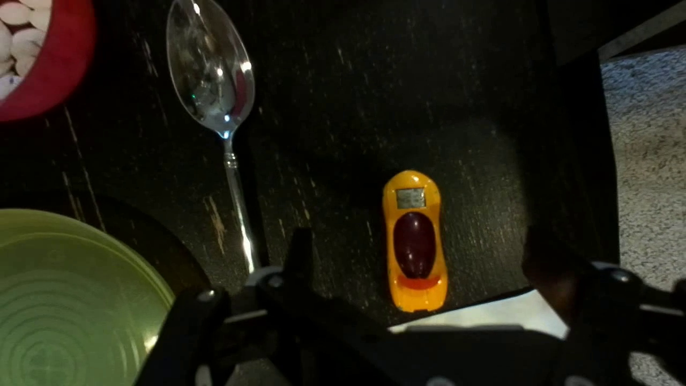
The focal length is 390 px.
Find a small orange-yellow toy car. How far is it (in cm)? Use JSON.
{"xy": [416, 291], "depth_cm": 20.0}
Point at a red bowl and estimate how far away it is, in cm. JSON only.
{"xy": [59, 75], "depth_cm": 20.1}
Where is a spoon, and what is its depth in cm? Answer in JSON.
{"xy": [211, 69], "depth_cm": 20.5}
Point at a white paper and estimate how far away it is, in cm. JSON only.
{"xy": [493, 313], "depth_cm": 21.7}
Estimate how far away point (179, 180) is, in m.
0.225
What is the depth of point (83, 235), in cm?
21.6
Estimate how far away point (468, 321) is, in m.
0.218
